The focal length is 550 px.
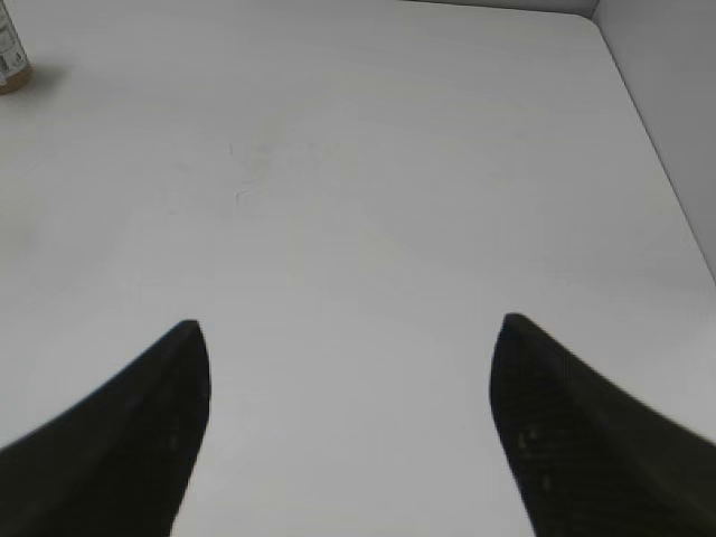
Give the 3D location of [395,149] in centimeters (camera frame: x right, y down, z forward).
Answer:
(3.0, -8.4, 46.4)

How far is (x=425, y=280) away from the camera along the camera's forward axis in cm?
38.5

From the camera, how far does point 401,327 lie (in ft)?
1.183

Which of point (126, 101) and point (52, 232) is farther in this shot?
point (126, 101)

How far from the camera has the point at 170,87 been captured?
1.615 feet

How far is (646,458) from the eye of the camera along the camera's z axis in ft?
0.229

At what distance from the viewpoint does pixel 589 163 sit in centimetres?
46.9

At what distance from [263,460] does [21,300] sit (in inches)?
7.48

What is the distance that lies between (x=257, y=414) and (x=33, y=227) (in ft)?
0.705

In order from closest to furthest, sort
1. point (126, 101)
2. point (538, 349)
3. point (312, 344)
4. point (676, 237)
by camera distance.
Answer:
point (538, 349) < point (312, 344) < point (676, 237) < point (126, 101)

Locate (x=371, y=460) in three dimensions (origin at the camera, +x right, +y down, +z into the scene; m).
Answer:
(0.006, 0.119, 0.309)

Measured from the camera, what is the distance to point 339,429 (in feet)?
1.042

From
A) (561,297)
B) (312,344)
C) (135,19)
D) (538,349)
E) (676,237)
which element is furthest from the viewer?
(135,19)

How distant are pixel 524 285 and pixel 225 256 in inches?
8.31

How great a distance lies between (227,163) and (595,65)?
1.259 feet

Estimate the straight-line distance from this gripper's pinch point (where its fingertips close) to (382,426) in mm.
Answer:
215

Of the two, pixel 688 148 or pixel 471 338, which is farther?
pixel 688 148

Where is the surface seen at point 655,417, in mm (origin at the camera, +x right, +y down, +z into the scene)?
(43, 25, 81)

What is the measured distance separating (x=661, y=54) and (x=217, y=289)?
1.409 ft

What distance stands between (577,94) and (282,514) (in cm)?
44.8

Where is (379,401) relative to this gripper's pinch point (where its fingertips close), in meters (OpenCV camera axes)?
(0.013, 0.066, 0.209)

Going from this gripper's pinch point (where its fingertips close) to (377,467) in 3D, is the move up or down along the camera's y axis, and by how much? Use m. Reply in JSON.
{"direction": "down", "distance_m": 0.096}

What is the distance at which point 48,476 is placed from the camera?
0.217ft

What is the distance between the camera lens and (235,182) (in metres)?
0.429

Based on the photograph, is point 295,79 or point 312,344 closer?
point 312,344

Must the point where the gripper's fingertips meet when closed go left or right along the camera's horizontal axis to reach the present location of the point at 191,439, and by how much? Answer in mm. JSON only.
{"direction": "left", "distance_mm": 32}

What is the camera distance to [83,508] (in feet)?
0.216
